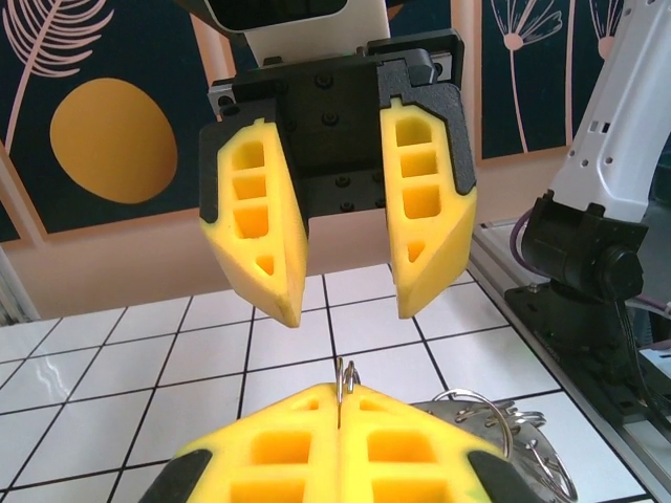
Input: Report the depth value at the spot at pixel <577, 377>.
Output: ~37.2 centimeters
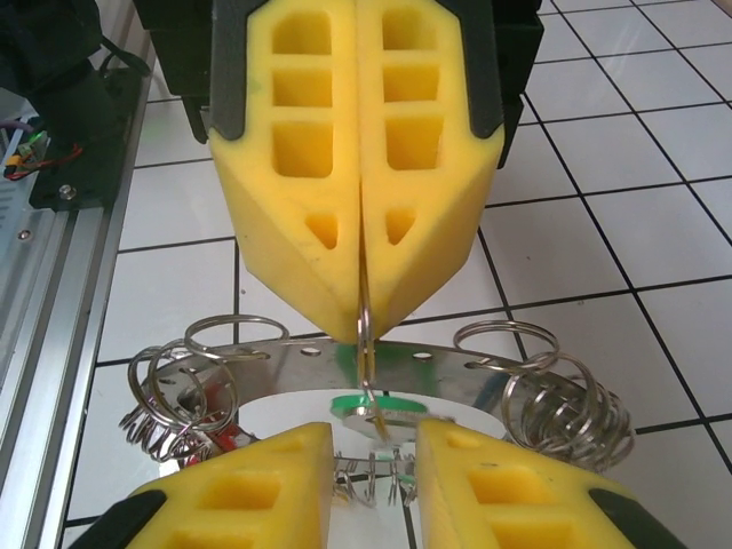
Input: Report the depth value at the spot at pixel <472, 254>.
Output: ~36.3 centimeters
